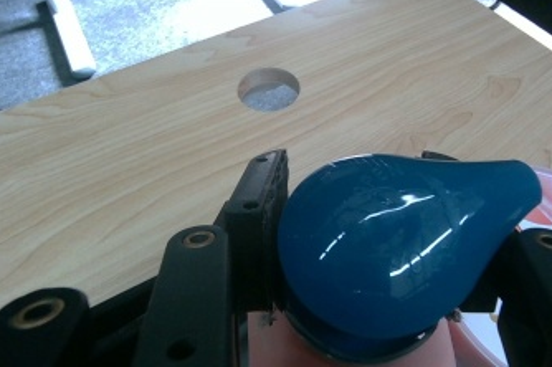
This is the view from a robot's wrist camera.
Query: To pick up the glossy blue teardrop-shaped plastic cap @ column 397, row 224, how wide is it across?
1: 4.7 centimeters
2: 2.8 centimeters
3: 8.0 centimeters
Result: 1
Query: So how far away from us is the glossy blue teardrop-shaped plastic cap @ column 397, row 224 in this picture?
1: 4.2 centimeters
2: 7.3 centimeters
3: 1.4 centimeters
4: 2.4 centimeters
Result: 2
